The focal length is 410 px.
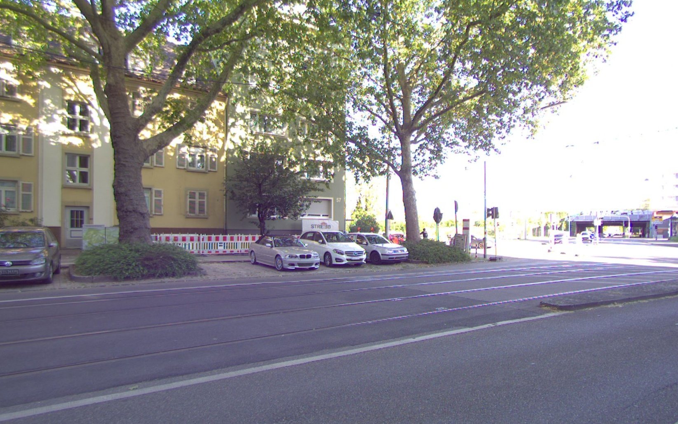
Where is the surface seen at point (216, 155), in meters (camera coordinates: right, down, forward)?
(-8.42, -3.72, 27.61)

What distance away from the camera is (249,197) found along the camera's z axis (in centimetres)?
2386

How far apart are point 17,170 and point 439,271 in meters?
22.4

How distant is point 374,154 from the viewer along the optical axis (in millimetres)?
21875

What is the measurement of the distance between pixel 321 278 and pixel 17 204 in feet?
63.8

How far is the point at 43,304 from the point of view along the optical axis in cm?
725

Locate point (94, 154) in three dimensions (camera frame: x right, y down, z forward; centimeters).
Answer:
(-1425, -320, 2333)

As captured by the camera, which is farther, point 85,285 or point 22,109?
point 22,109

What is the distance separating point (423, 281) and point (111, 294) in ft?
25.3

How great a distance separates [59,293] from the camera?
8755 millimetres

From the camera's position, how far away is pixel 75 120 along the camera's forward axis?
23.0m

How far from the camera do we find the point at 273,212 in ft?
98.0

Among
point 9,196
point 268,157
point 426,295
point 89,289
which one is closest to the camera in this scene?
point 426,295

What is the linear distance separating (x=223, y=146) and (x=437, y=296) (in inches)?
892

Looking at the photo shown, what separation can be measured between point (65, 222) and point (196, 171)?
807 cm

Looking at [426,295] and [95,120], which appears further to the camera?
[95,120]

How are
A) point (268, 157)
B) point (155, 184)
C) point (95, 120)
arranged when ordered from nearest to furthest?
point (95, 120) < point (155, 184) < point (268, 157)

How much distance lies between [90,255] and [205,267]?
401 cm

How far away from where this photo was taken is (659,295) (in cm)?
920

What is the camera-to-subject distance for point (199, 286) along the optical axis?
9.75 m

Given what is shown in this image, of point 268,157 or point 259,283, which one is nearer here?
point 259,283

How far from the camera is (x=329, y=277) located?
38.7 feet

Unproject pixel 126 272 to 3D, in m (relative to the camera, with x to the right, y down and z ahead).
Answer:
(-6.62, 1.80, 12.32)
